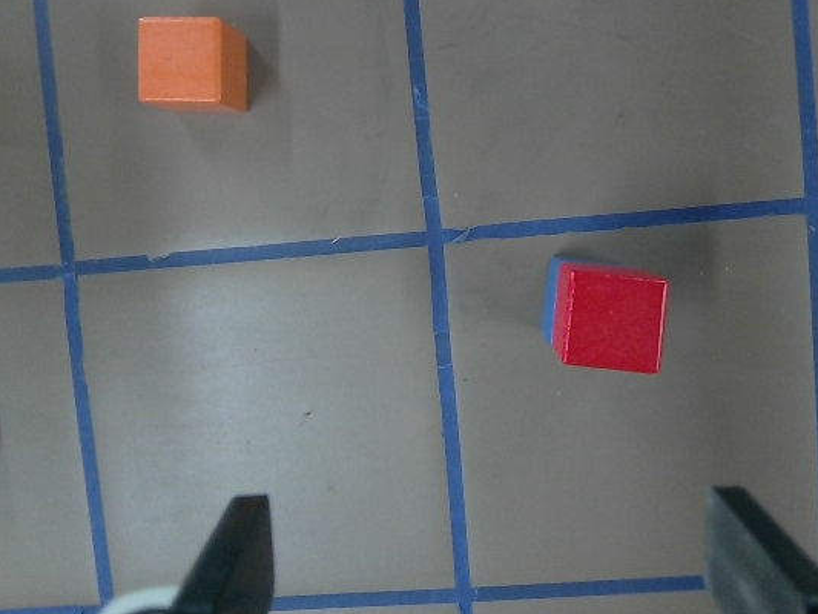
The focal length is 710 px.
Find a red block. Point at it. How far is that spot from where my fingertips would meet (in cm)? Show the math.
Where the fingertips would meet: pixel (483, 507), depth ≈ 16.0 cm
Red block: pixel (610, 310), depth ≈ 36.0 cm
Forward = object depth − fingertip depth = 36.0 − 16.0 = 20.0 cm
Right of the fingertips ≈ 7.8 cm
Down from the fingertips ≈ -2.7 cm
Distance = √(forward² + right² + down²) = √(20.0² + 7.8² + (-2.7)²) = 21.6 cm
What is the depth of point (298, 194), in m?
0.46
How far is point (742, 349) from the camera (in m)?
0.45
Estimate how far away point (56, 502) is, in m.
0.49
